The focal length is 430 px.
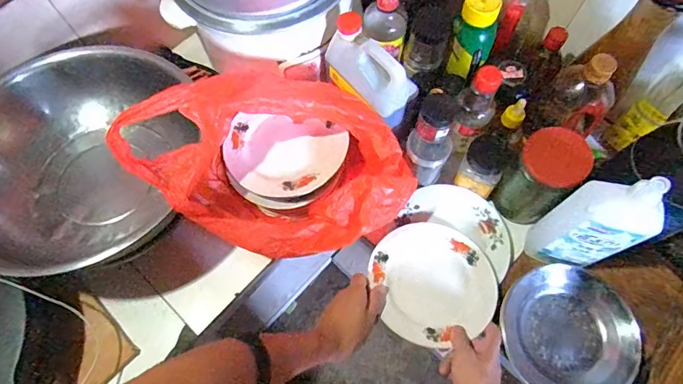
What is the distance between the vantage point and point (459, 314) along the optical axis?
25.53 inches

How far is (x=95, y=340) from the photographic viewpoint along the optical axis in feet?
2.18

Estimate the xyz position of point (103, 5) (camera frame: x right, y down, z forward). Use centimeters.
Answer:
(-41.0, -32.1, 73.9)

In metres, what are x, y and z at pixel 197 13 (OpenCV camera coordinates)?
(-0.223, -0.276, 0.663)

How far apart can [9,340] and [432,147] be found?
66.2 centimetres

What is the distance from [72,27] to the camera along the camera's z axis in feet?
2.37

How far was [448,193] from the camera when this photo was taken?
0.75m

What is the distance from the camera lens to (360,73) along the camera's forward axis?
25.65 inches

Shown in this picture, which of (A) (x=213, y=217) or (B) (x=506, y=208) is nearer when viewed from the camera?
(A) (x=213, y=217)

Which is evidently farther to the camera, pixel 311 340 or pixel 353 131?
pixel 353 131

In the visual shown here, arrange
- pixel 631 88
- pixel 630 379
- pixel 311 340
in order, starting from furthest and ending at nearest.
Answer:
1. pixel 631 88
2. pixel 630 379
3. pixel 311 340

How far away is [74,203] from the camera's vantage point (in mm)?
696

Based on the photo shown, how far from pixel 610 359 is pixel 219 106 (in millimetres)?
656

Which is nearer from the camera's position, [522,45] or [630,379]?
[630,379]

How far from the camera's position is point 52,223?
682 mm

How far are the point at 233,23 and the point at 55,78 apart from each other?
0.32 meters

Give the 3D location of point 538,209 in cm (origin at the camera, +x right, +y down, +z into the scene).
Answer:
(31.0, 2.7, 67.4)

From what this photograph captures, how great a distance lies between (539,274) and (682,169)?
0.751ft

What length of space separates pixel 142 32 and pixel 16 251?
0.44m

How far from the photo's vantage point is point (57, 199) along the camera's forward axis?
71.4cm

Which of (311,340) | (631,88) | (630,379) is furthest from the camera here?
(631,88)

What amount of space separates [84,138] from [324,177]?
0.44 meters

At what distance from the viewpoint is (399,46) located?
0.72 meters
